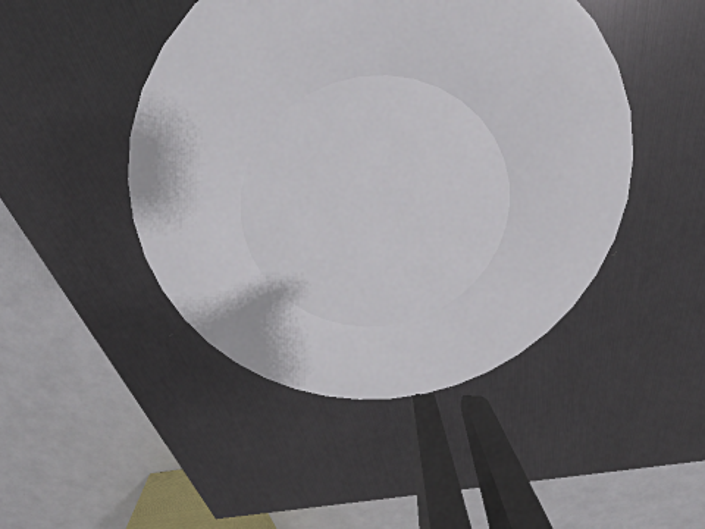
From the camera's viewpoint, the farther of the plate at pixel (x=379, y=182) and the point at (x=511, y=341) is the point at (x=511, y=341).
From the camera's viewpoint, the farther of the point at (x=431, y=387) and the point at (x=263, y=215) is the point at (x=431, y=387).
From the camera's viewpoint, the farther of the point at (x=332, y=463) and the point at (x=354, y=165) is the point at (x=332, y=463).
From the camera's viewpoint, the farther of the point at (x=338, y=516) and the point at (x=184, y=506) is the point at (x=338, y=516).
